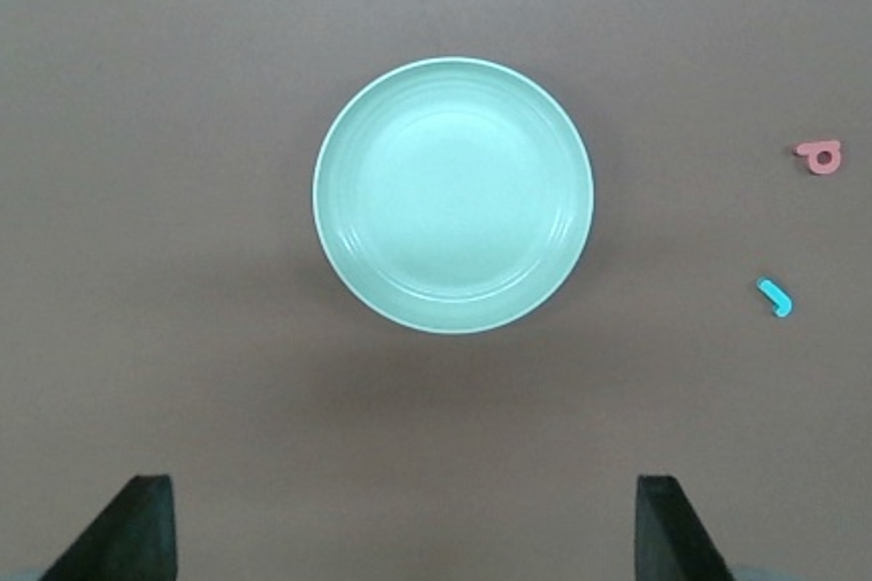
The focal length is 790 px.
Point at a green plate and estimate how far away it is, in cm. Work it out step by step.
Position in the image: (453, 194)
Edge pixels: (313, 195), (594, 195)
Size in pixels = 594 - 313 = 281 px
True size ≈ 19.8 cm
Depth = focal length * true size / size in pixels = 790 * 19.8 / 281 = 55.7 cm
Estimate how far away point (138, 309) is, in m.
0.588
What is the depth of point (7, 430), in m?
0.600
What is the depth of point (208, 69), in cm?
56.1
